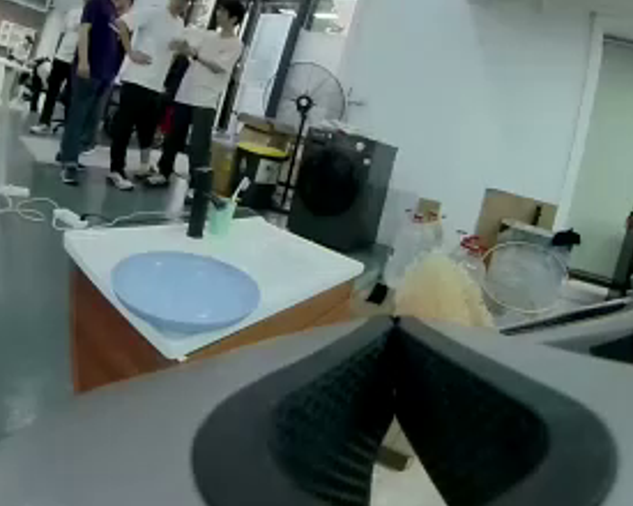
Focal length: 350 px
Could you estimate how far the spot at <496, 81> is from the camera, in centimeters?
Roughly 235.4 cm.
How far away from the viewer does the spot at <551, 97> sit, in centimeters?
Roughly 216.1 cm.
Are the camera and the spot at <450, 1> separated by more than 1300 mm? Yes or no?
Yes.
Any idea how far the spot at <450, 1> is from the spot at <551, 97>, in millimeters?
Roughly 1289 mm.
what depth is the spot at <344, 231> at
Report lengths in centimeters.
Roughly 254.5 cm.
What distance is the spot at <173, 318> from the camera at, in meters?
Roughly 0.507 m.
